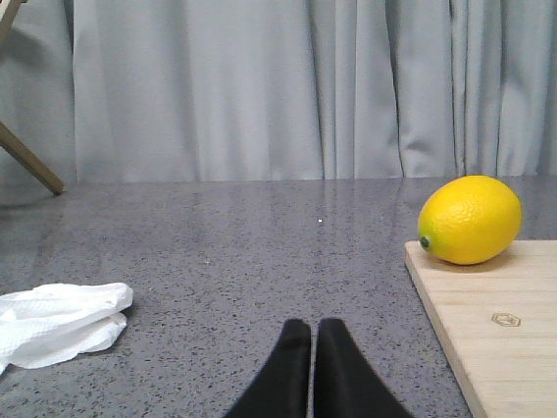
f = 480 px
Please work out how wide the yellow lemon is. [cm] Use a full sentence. To grasp the yellow lemon, the gripper must open about 7.8 cm.
